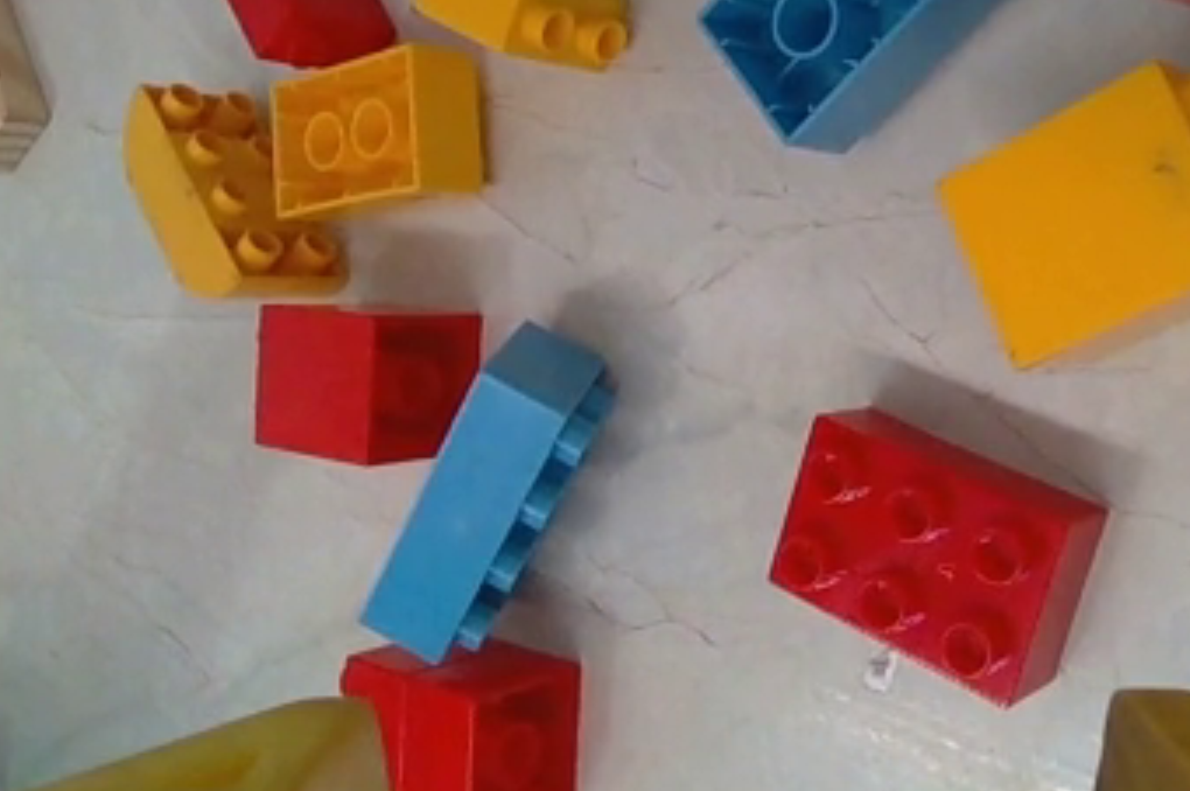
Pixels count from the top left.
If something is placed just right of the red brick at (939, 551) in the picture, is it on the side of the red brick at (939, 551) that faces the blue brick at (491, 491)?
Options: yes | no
no
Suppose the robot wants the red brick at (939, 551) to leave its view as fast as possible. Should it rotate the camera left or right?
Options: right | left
left
